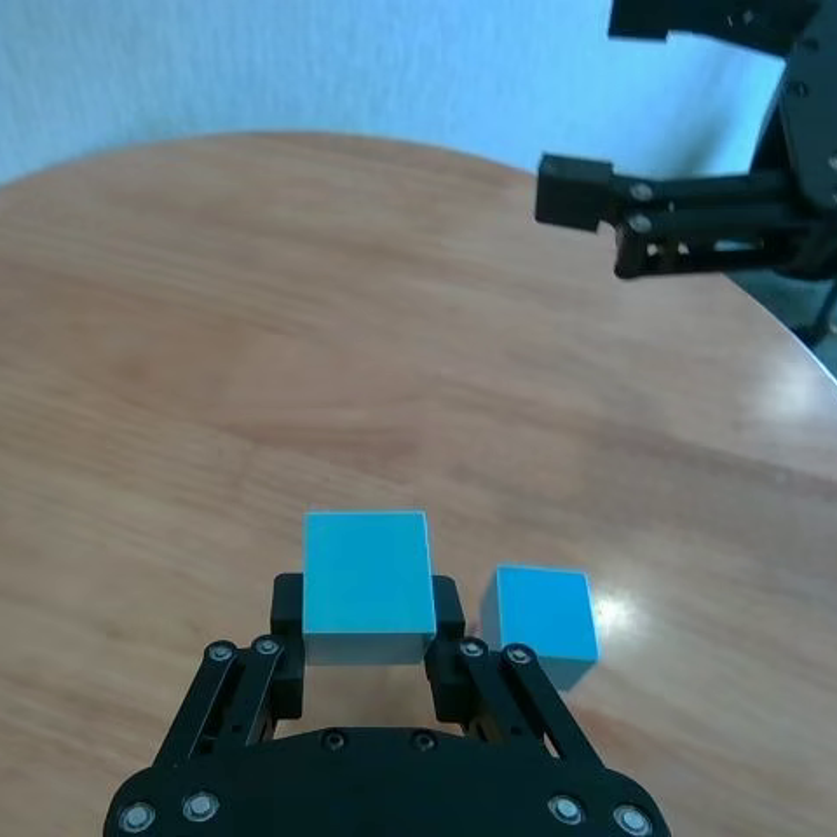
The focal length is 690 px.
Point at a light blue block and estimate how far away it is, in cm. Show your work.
Location: (367, 574)
Edge pixels: (369, 511), (369, 663)
Size in pixels = 663 - 511 = 152 px
Physical size ≈ 3.5 cm
Depth = focal length · physical size / size in pixels = 690 · 3.5 / 152 = 15.9 cm
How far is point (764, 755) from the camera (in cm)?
25.0
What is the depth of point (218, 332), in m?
0.381
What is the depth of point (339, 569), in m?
0.159
